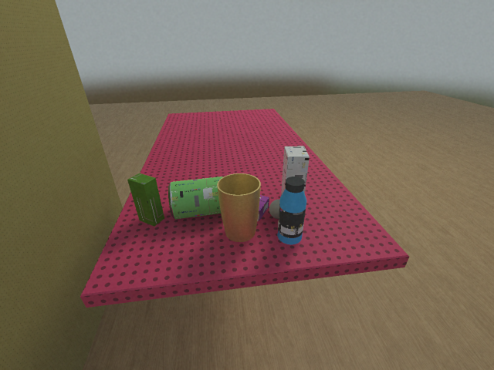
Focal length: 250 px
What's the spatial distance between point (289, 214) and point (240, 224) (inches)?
Approx. 3.2 inches
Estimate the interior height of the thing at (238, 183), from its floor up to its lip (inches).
Approx. 3.8 inches
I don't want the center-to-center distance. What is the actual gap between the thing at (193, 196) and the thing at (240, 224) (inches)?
Approx. 0.4 inches
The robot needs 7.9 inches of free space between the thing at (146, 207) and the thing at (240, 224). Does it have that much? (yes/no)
No
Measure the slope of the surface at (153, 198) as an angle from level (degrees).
Approx. 90 degrees
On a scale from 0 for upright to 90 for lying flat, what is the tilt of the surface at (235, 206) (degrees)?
Approx. 2 degrees
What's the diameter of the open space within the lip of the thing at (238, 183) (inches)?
Approx. 2.7 inches
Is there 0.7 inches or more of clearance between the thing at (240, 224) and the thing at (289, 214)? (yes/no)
Yes
